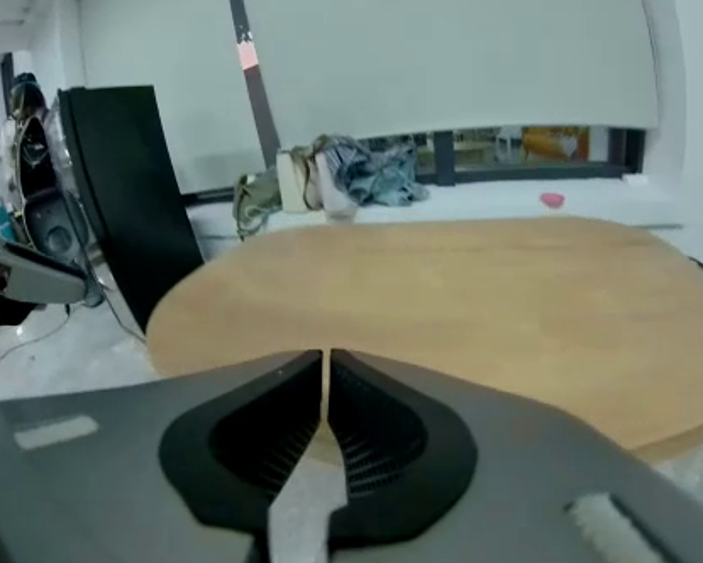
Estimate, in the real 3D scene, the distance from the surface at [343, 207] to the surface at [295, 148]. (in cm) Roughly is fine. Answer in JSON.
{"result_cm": 38}
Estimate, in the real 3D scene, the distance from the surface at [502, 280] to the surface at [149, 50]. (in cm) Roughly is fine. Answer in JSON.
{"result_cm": 196}
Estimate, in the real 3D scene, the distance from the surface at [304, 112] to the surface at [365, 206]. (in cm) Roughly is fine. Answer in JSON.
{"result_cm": 55}
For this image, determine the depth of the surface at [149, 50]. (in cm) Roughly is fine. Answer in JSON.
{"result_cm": 82}
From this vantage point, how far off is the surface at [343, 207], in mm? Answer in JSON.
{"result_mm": 860}
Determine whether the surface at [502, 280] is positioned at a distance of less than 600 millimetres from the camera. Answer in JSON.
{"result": true}
